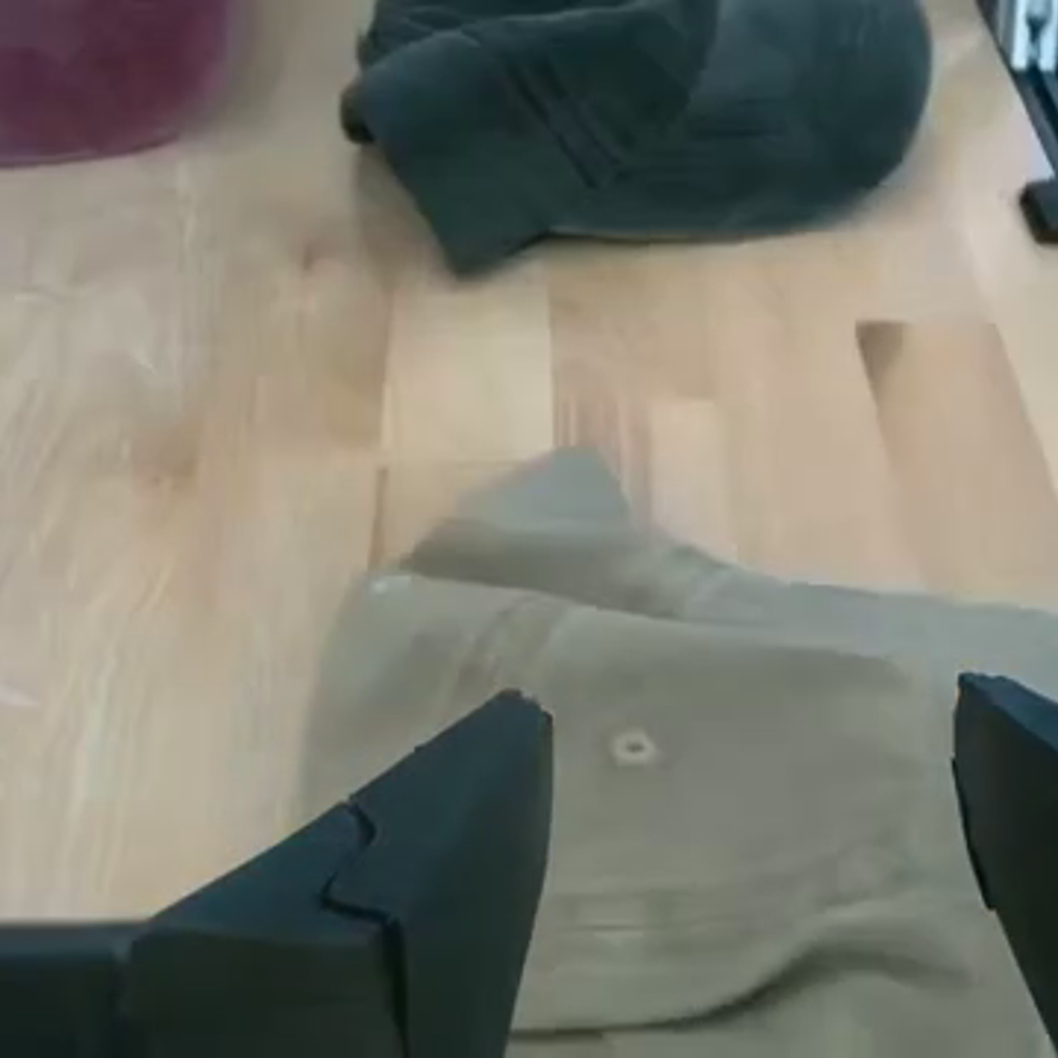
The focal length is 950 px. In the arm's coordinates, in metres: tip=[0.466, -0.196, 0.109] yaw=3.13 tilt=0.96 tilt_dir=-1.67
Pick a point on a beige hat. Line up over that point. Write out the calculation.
Beige hat: at (771, 927)
Spot straight below the gripper: (661, 875)
Error right in the image ≈ 0.018 m
Error up in the image ≈ -0.010 m
Image right, in the arm's axes = (cos(yaw), sin(yaw)) = (cos(3.13), sin(3.13)) = (-1.000, 0.012)
Image up, in the arm's axes = (-sin(yaw), cos(yaw)) = (-0.012, -1.000)
Move = error right × image right + error up × image up = 0.018 × (-1.000, 0.012) + (-0.010) × (-0.012, -1.000) = (-0.018, 0.010) m
New position = tip + move = (0.466, -0.196) + (-0.018, 0.010) = (0.448, -0.186) m
Distance to move = √((-0.018)² + 0.010²) = 0.021 m
Lined up before the move (within 0.02 m)? 0.021 ≥ 0.02, so no
